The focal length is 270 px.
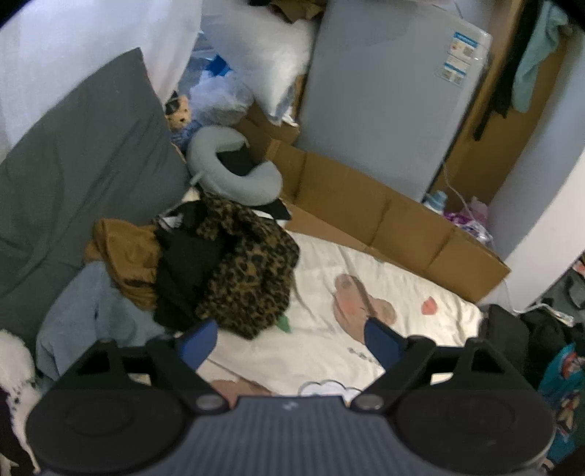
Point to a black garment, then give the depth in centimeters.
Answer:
[187,271], 44.8 centimeters

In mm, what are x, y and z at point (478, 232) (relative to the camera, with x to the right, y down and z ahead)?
(501, -63, 612)

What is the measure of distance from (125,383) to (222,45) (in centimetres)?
71.9

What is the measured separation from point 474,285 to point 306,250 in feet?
1.617

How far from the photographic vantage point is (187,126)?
2.047ft

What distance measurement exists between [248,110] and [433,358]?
2.359 ft

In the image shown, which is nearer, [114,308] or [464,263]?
[114,308]

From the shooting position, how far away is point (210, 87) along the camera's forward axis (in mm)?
571

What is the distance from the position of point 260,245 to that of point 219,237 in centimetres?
9.1

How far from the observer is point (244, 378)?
0.478 metres

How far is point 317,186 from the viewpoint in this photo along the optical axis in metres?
0.748

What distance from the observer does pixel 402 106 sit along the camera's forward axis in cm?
52.9

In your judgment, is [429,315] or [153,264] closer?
[153,264]

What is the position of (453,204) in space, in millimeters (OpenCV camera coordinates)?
(490, -157, 723)

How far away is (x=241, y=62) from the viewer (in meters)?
0.532

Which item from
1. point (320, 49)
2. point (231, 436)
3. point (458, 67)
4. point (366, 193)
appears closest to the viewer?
point (231, 436)

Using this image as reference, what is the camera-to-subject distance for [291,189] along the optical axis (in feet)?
2.594

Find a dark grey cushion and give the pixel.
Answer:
(80, 176)

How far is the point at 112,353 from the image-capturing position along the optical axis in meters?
0.076
